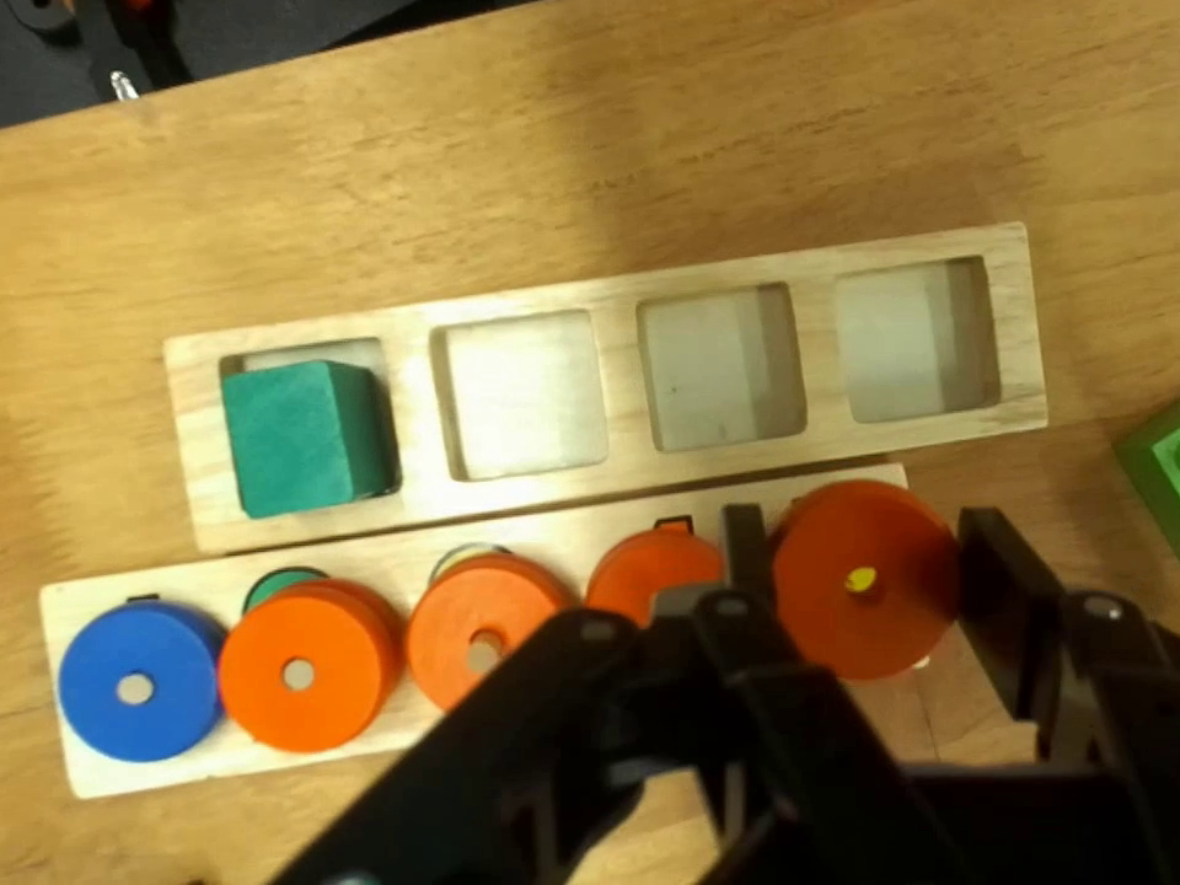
**Could you tell me the width of the slotted wooden tray?**
0.053 m

**How long do you think the slotted wooden tray is?**
0.211 m

**Hey, how wide's the green cube?**
0.035 m

**Say the depth of the round orange block.**
0.154 m

**The slotted wooden tray is how far from the camera?**
0.223 m

